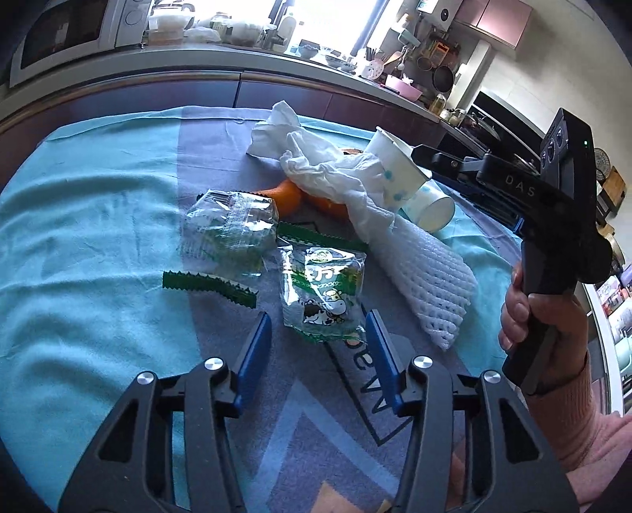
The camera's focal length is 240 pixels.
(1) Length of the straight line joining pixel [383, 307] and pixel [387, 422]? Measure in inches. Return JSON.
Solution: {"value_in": 3.2}
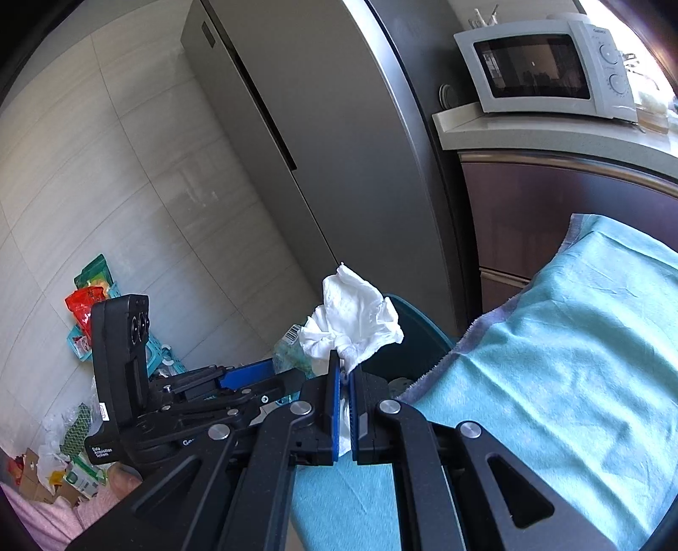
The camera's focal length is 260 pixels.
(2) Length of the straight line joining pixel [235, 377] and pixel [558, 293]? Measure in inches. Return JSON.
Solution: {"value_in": 11.4}
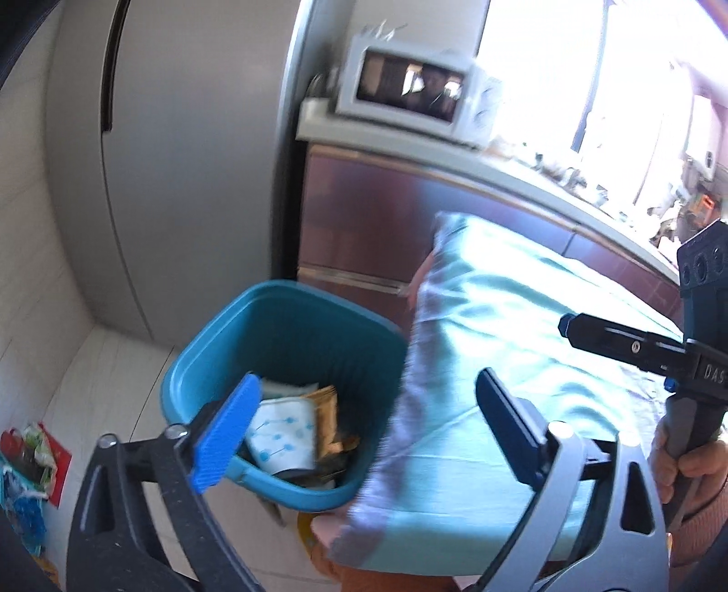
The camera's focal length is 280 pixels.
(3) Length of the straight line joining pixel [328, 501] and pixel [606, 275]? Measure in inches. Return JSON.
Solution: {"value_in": 39.6}
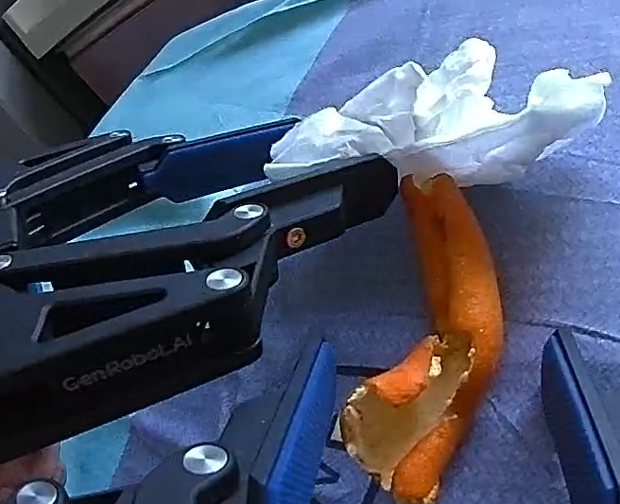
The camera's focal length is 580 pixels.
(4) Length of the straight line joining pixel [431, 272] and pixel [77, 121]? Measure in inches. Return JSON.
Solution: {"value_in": 30.2}
